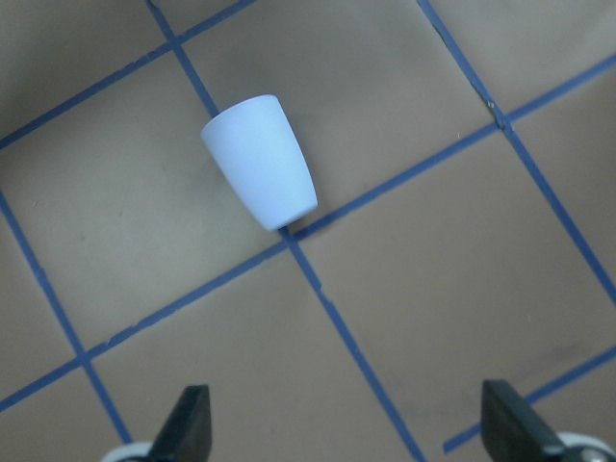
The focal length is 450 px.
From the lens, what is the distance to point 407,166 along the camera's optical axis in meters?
0.45

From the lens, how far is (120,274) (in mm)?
480

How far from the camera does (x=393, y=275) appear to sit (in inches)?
17.74

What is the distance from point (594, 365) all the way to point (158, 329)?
43.8cm

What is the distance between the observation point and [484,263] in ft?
1.45

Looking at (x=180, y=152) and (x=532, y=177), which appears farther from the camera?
(x=180, y=152)

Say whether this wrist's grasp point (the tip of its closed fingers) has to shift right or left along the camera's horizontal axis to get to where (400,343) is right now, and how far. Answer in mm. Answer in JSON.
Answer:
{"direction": "right", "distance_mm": 80}

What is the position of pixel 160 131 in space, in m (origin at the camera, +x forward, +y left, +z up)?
(0.480, 0.160, 0.109)

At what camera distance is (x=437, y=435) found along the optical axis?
44.3cm

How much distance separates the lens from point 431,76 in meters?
0.45

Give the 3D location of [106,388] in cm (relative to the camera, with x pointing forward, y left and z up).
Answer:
(48.0, 21.8, -16.8)

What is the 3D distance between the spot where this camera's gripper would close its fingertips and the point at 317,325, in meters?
0.30

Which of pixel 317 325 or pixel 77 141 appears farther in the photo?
pixel 77 141

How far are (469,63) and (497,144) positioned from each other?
8.7 cm

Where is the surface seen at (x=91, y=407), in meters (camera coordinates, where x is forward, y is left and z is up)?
(0.481, 0.235, -0.189)

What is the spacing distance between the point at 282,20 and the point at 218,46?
7.4 cm

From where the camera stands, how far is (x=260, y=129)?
1.329 ft

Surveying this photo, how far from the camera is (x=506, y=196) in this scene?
441mm

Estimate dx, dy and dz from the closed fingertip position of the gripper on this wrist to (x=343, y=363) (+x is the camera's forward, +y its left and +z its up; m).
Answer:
(0.293, -0.022, -0.075)

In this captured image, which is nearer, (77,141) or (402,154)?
(402,154)

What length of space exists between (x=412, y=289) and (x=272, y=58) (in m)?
0.28

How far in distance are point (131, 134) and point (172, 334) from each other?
0.22 meters

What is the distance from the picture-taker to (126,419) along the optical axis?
477 mm

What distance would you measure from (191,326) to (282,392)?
0.385 feet

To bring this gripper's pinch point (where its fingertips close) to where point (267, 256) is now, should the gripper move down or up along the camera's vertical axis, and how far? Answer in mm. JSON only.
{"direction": "up", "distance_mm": 33}
